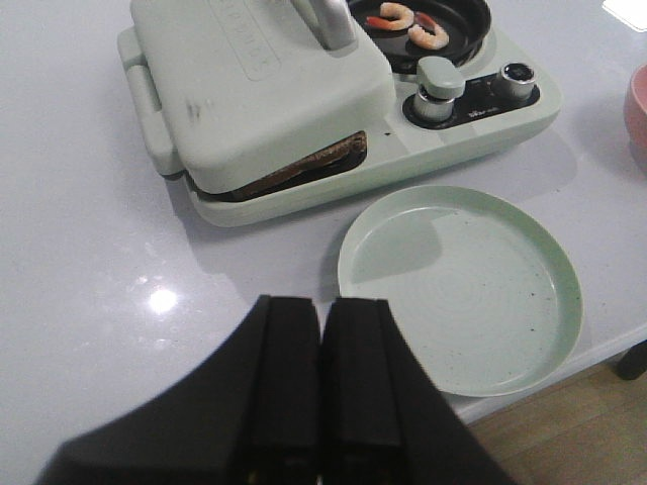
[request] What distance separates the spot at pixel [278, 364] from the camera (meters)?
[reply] 0.088 meters
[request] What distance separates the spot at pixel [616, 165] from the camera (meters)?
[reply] 0.489 meters
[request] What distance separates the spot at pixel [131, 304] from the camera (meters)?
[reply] 0.383 meters
